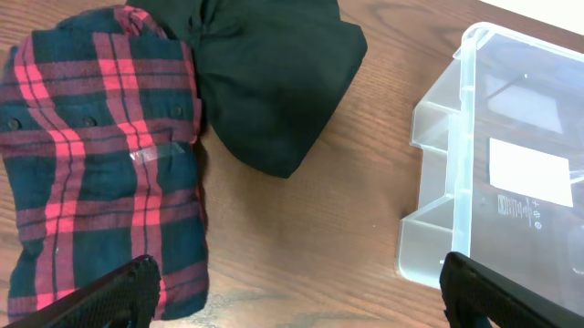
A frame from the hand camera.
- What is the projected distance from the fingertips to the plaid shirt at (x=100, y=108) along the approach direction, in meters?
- 0.193 m
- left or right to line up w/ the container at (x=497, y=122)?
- Right
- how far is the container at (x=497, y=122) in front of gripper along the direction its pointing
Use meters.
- 0.331 m
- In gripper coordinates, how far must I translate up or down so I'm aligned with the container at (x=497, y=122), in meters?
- Down 0.057 m
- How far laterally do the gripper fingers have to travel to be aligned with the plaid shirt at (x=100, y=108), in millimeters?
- Left 176 mm
